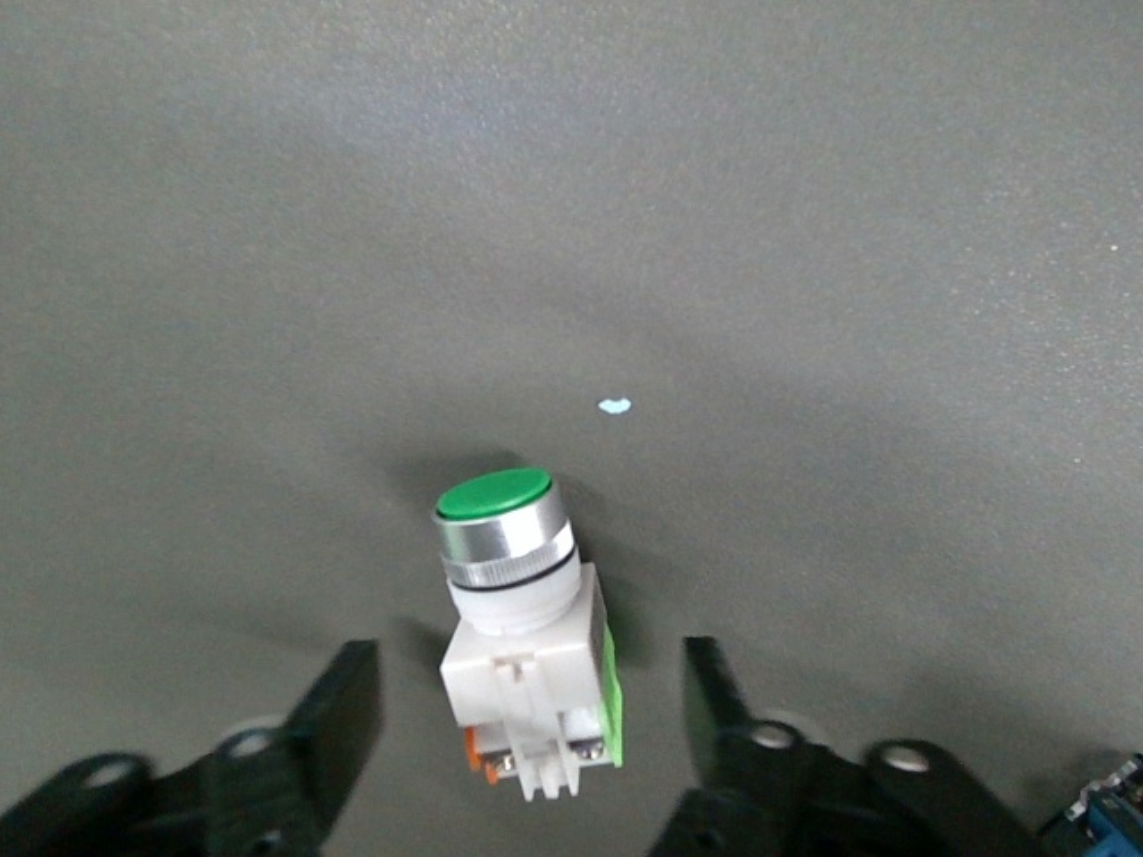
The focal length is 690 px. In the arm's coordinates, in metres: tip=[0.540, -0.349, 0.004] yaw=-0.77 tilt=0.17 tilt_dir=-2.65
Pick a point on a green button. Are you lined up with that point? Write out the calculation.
Green button: at (524, 631)
Spot straight below the gripper: (533, 697)
Gap right in the picture ≈ 0.001 m
Gap up in the picture ≈ 0.029 m
Picture right, in the arm's axes = (cos(yaw), sin(yaw)) = (cos(-0.77), sin(-0.77)) = (0.718, -0.696)
Picture up, in the arm's axes = (-sin(yaw), cos(yaw)) = (0.696, 0.718)
Move = gap right × picture right + gap up × picture up = 0.001 × (0.718, -0.696) + 0.029 × (0.696, 0.718) = (0.021, 0.020) m
Goal = tip + move = (0.540, -0.349) + (0.021, 0.020) = (0.561, -0.329) m
Distance to move = √(0.021² + 0.020²) = 0.029 m
Lined up (within 0.02 m)? 0.029 ≥ 0.02, so no
